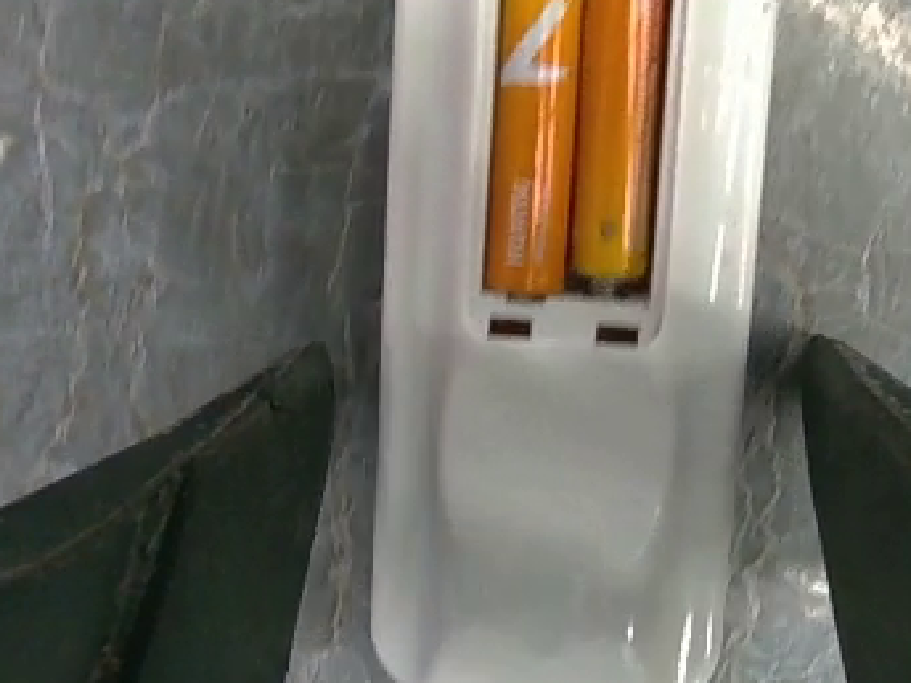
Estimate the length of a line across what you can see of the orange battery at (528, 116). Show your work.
Real span ~ 1.0 cm
Edges: (493, 114), (575, 119)
Apparent span = sqrt((575 - 493)**2 + (119 - 114)**2) = 82 px
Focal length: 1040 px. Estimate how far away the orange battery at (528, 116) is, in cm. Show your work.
Depth = focal length * real span / apparent span = 1040 * 1.0 / 82 = 12.7 cm
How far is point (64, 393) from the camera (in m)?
0.154
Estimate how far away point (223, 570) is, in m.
0.105
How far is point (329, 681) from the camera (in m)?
0.160
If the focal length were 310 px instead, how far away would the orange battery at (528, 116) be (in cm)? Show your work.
Depth = focal length * real span / apparent span = 310 * 1.0 / 82 = 3.8 cm
